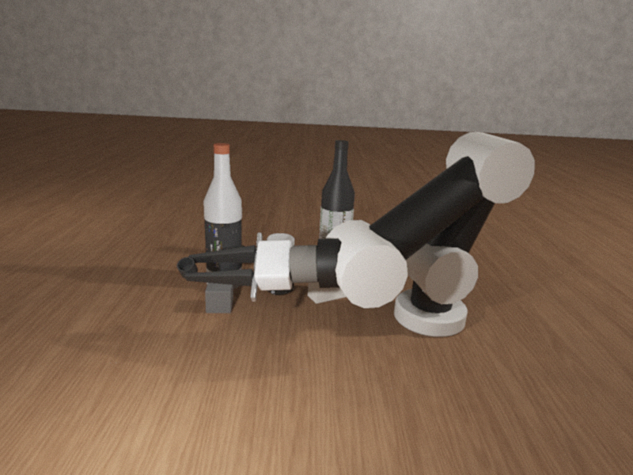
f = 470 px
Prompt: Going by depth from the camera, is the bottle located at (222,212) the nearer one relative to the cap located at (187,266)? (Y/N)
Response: N

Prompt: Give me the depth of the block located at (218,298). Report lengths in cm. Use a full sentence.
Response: As far as I can tell, the block located at (218,298) is 89.3 centimeters from the camera.

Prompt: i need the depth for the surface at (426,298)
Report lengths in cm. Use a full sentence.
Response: The surface at (426,298) has a depth from the camera of 87.2 centimeters.

